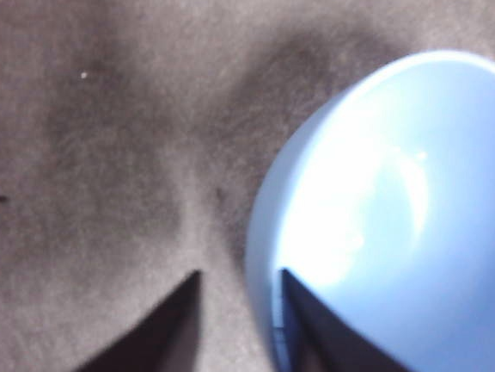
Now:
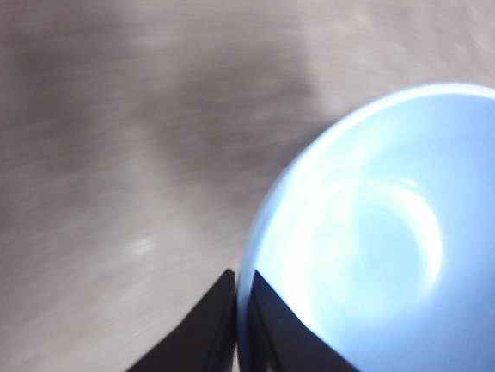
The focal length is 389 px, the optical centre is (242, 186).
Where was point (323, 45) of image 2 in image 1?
out of view
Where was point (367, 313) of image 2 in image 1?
out of view
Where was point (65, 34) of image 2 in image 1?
out of view
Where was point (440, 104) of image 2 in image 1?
out of view
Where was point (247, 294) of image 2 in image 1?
on the gripper
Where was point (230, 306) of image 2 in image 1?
on the gripper
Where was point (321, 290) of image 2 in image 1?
out of view
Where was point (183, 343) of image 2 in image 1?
on the gripper
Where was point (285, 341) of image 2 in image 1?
on the gripper
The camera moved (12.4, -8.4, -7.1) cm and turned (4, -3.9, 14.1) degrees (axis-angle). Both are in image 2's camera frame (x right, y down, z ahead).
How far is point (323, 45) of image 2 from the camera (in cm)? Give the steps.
Match in image 1: out of view, so can't triangulate
Estimated depth ≈ 31.8 cm
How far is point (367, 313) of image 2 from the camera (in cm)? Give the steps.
Match in image 1: out of view, so can't triangulate
Estimated depth ≈ 17.9 cm
